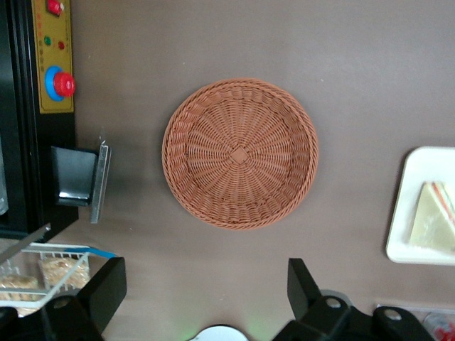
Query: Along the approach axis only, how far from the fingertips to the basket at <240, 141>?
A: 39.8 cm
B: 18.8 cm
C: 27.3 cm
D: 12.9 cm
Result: A
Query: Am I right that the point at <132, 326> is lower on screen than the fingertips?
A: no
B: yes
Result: B
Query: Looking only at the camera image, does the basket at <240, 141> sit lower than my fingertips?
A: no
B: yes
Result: A
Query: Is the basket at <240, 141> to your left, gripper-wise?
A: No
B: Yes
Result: A
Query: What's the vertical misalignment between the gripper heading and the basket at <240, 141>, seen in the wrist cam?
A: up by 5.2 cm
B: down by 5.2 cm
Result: A
